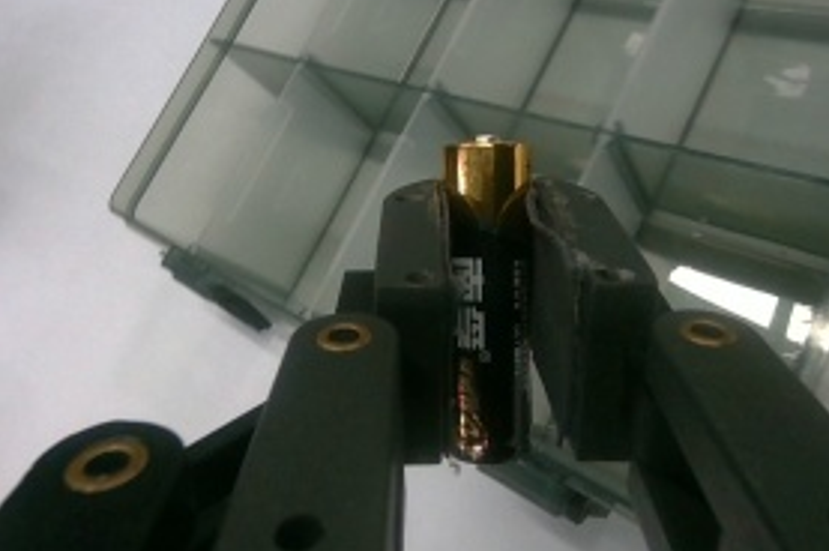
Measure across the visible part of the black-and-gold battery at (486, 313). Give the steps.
Real size: about 4.7 cm
Endpoints: (486, 139), (486, 462)
Apparent size = 462 - 139 = 323 px
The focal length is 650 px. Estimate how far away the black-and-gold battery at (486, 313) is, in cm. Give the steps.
Depth = focal length * real size / apparent size = 650 * 4.7 / 323 = 9.5 cm
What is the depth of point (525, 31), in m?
0.183
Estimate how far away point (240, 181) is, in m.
0.183
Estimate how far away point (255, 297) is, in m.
0.164
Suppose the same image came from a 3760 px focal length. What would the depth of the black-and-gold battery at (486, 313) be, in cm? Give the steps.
Depth = focal length * real size / apparent size = 3760 * 4.7 / 323 = 54.7 cm
